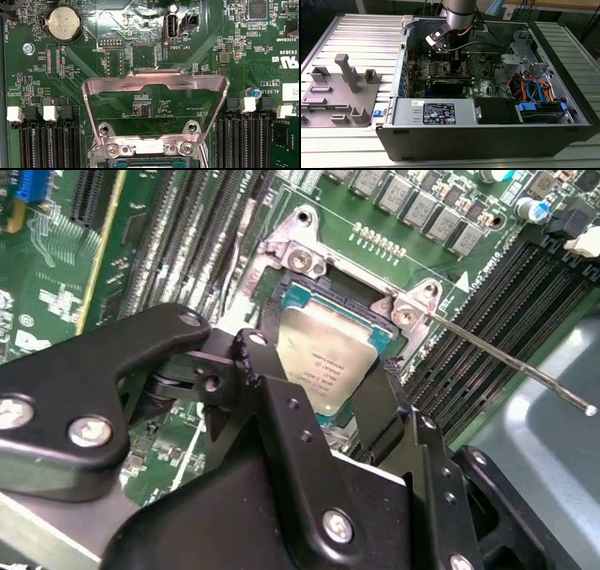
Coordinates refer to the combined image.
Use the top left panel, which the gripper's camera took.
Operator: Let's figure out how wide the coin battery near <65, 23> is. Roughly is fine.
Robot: 21 millimetres
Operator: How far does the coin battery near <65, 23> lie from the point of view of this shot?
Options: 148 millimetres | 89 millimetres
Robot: 148 millimetres
